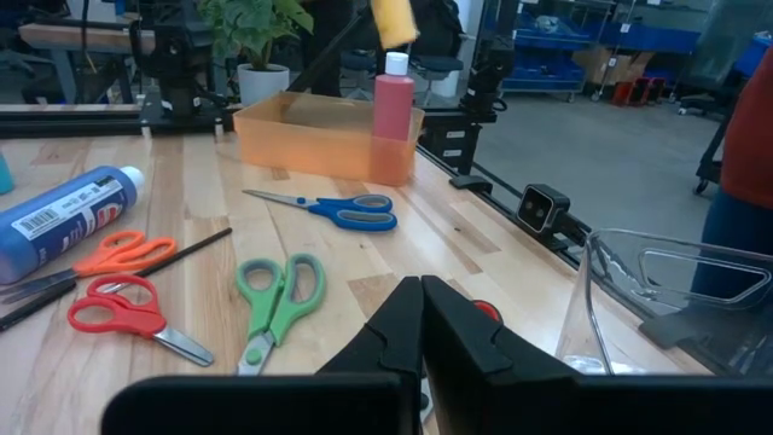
**If someone looked at this image through the back of the sheet, on which side of the red bottle at (390, 151) would they see the light blue paint bottle at (52, 221), left or right?**
right

**When handing tools across in bottom-to-top image order, which of the red bottle at (390, 151) or the light blue paint bottle at (52, 221) passes over last?**
the red bottle

**Which side of the red bottle at (390, 151), right or left in the camera view, faces away from the light blue paint bottle at (52, 221)?**
right

**If this photo were printed mirror-reversed across a two-page spread, which page would the white pot at (261, 83) be on, right or left?**
right

**Swinging the camera left or right: which one points it more away from the white pot at (261, 83)?**
right

